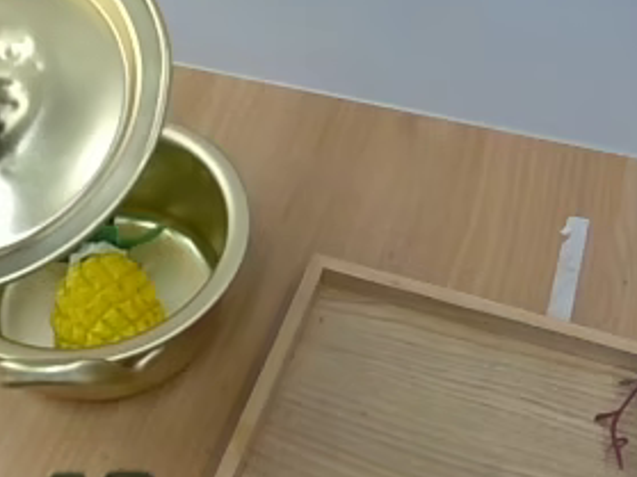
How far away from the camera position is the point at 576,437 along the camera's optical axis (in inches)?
17.01

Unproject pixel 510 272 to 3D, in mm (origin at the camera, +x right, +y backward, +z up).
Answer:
(104, -506, -19)

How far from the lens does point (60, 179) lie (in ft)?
1.075

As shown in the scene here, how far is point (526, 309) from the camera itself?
0.489 m

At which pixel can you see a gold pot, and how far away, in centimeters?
[188,229], 50.3 centimeters

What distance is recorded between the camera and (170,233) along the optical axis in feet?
1.667

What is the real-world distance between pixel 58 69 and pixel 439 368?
0.238 m

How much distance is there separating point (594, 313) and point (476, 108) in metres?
0.154

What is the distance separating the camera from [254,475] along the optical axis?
41.6 centimetres

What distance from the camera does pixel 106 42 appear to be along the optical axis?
34.9cm

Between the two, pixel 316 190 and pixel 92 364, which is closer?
pixel 92 364

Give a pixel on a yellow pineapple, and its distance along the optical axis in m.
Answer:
(106, 297), 0.419 m

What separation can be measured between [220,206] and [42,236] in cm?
15.1

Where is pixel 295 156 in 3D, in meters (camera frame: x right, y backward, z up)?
(-0.016, -0.563, 0.051)

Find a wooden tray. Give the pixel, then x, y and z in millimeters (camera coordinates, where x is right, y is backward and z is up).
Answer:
(466, 471), at (68, -420, -109)

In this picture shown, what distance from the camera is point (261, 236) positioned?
1.713ft

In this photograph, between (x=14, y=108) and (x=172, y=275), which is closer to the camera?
(x=14, y=108)

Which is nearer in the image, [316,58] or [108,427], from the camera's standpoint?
[108,427]

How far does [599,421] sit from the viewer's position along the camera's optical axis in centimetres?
43.7
